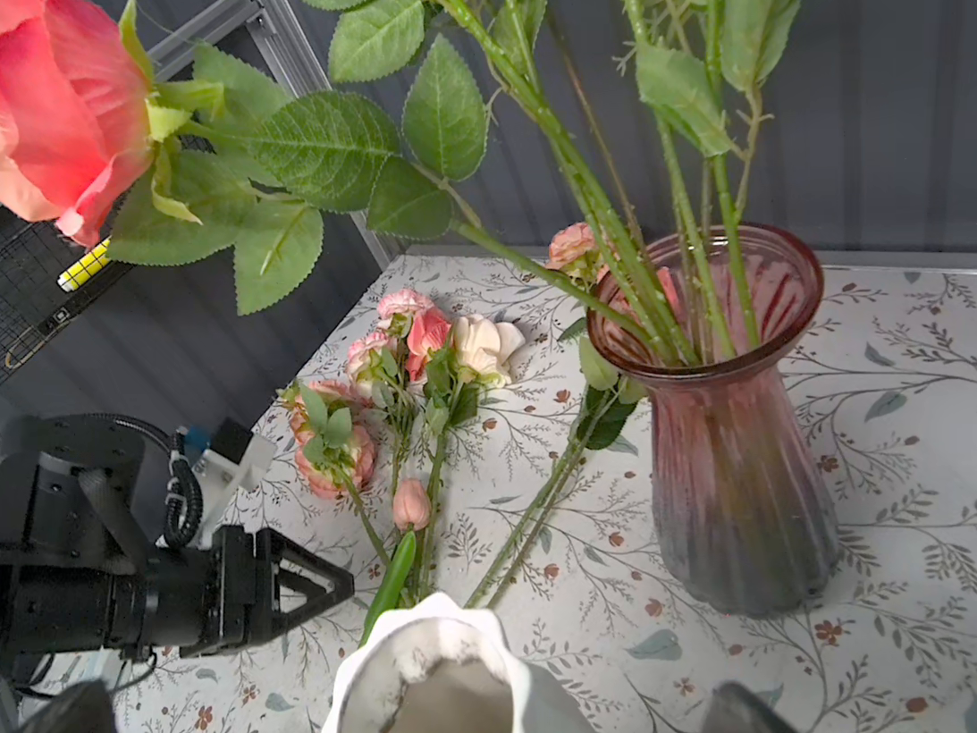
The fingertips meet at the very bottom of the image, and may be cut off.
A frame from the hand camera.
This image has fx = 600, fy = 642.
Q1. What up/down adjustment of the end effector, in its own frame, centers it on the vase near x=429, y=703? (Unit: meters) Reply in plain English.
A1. The gripper should go 0.11 m down.

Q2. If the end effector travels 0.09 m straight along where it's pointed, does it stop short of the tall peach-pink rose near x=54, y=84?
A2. yes

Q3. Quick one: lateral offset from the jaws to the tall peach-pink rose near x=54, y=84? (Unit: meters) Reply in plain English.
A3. Estimate: 0.10 m to the left.

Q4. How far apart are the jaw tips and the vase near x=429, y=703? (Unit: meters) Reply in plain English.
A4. I'd put it at 0.14 m.

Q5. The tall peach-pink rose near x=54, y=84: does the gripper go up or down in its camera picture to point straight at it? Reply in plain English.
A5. Move up in the image.

